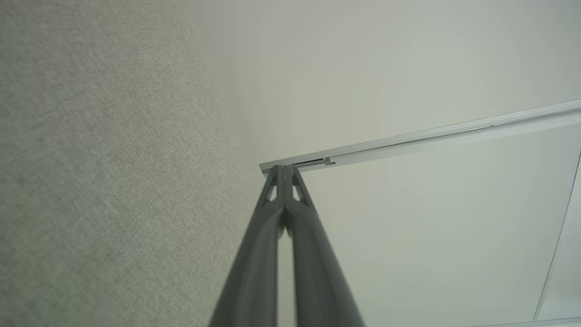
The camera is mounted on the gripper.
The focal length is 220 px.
The surface at (408, 213) and the surface at (391, 27): distance? Around 24.5 inches.
what depth is the surface at (507, 266) at Around 33.9 inches.
The surface at (91, 194) and the surface at (507, 266): distance? Around 52.1 inches.
Can you tell how far the surface at (362, 107) is from the camera? Around 26.3 inches.
If you measured straight from the surface at (289, 22) to the surface at (441, 303) with a ruler, what would you get? Around 50.2 inches.
Guess how far the surface at (391, 27) is from the lens. Around 22.4 inches.
Tell me the distance from the viewpoint to the surface at (408, 213). Around 31.9 inches.
The surface at (441, 303) vs the surface at (289, 22): is the first one nearer the camera? No.
